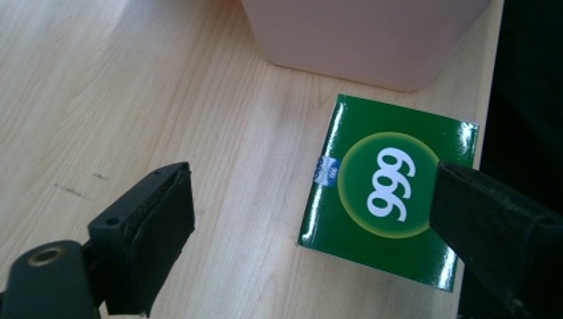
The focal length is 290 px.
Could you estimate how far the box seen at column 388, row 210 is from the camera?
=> 0.141 meters
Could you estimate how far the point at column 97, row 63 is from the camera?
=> 0.278 meters
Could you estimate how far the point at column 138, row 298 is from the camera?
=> 0.067 meters
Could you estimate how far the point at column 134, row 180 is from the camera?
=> 0.244 meters
